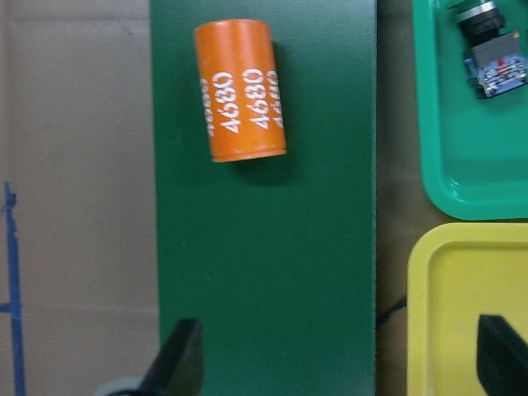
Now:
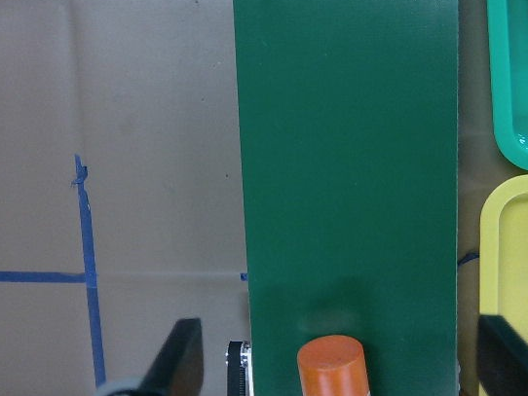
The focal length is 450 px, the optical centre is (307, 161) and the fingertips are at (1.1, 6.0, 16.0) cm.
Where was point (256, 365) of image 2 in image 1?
out of view
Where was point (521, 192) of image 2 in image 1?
[451, 240]
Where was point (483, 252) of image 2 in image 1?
[410, 301]
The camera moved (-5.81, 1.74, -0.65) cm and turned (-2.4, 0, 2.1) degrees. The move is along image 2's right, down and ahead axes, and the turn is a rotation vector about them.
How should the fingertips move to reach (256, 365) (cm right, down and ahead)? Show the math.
Same point in image 1: out of view, so can't triangulate
Depth by eye ≈ 33.3 cm
Right of the camera = (x - centre x) * depth / focal length = (256 - 307) * 33.3 / 450 = -3.8 cm
Down from the camera = (y - centre y) * depth / focal length = (365 - 161) * 33.3 / 450 = 15.1 cm
From the fingertips = (right, down, depth) - fingertips = (-3.8, 15.1, 33.3) - (1.1, 6.0, 16.0) = (-4.9, 9.1, 17.3) cm
Would the fingertips close on that exact spot? no
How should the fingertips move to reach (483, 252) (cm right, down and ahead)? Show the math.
Same point in image 1: (410, 301)
Lens distortion: small
Corrected for the turn = (410, 301) rotated by (2.4, 0, -2.1) degrees = (413, 277)
Parallax in x = 413 - 483 = -70 px
Pixels from centre = 413 - 307 = 106 px
Depth = (focal length * move right - pixels from centre * move ahead) / parallax = (450 * (-5.81) - 106 * (-0.65)) / (-70) = (-2614.5 - (-68.9)) / (-70) = -2545.6 / (-70) = 36.4 cm
Right of the camera = (x - centre x) * depth / focal length = (483 - 307) * 36.4 / 450 = 14.2 cm
Down from the camera = (y - centre y) * depth / focal length = (252 - 161) * 36.4 / 450 = 7.4 cm
From the fingertips = (right, down, depth) - fingertips = (14.2, 7.4, 36.4) - (1.1, 6.0, 16.0) = (13.1, 1.4, 20.4) cm
Would the fingertips close on that exact spot? no
